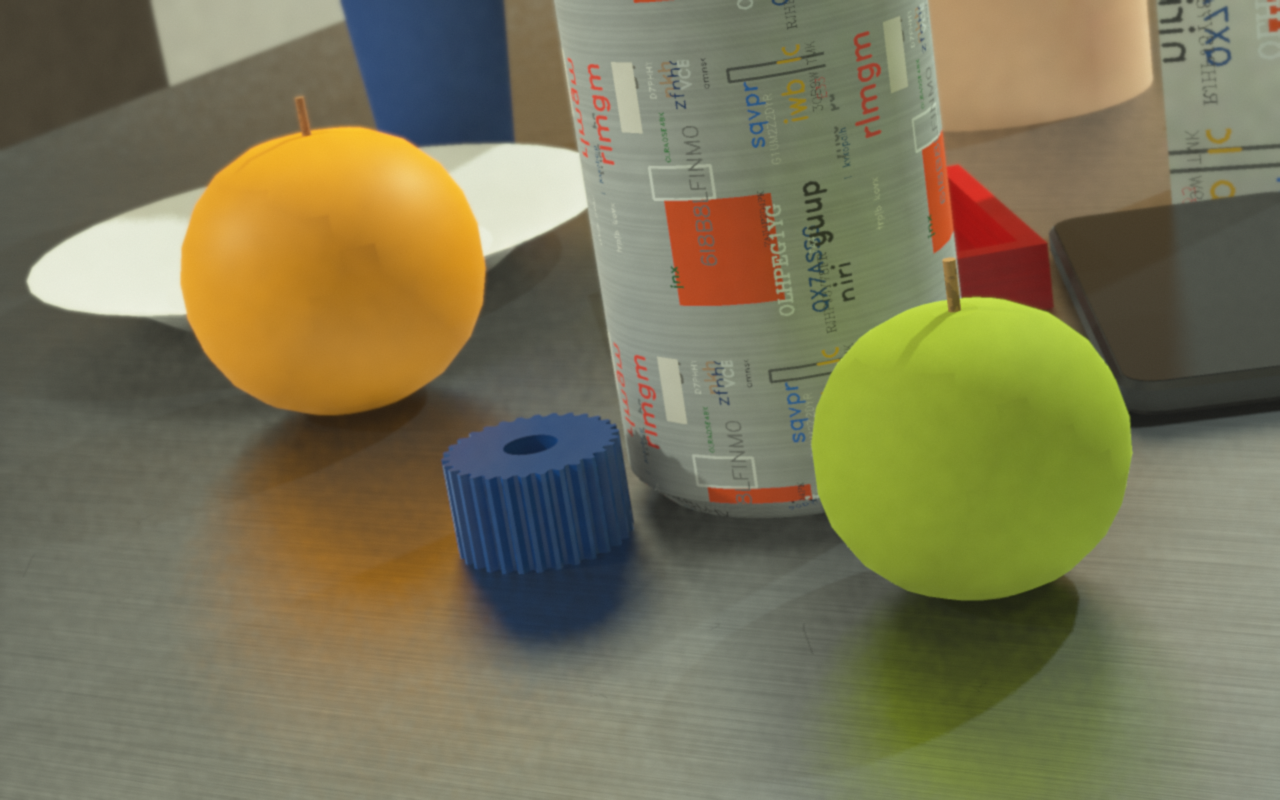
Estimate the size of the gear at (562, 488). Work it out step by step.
Actual size ~ 3.8 cm
Endpoints: (451, 508), (626, 478)
Size in the image = sqrt((626 - 451)**2 + (508 - 478)**2) = 178 px
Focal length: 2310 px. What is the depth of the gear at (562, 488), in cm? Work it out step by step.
Depth = focal length * actual size / size in the image = 2310 * 3.8 / 178 = 49.3 cm
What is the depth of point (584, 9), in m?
0.480
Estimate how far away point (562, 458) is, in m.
0.497
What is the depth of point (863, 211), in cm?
48.1
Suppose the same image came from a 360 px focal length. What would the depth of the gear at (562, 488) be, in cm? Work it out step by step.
Depth = focal length * actual size / size in the image = 360 * 3.8 / 178 = 7.7 cm
